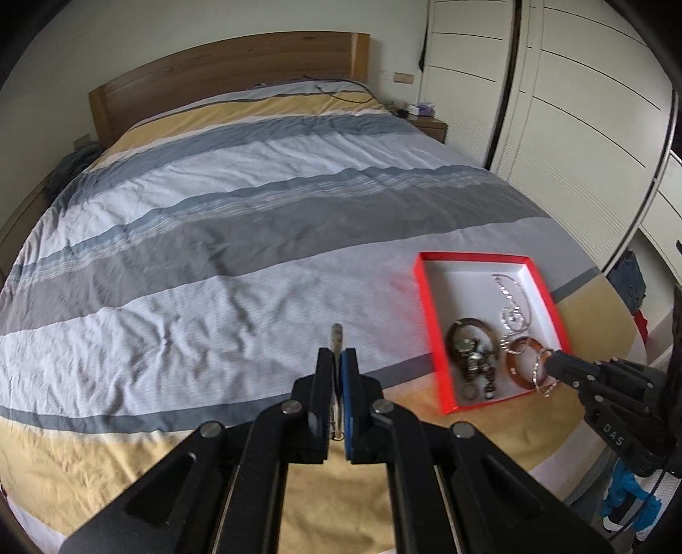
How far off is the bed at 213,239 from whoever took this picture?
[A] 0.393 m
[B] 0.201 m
[A]
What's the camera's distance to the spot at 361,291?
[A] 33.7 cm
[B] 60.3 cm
[A]
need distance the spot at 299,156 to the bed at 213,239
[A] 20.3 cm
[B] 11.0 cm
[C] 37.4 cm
[C]
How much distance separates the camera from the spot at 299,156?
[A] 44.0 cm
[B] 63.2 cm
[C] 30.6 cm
[B]
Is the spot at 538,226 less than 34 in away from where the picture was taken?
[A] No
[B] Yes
[B]
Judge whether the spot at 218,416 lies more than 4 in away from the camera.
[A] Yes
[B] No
[A]
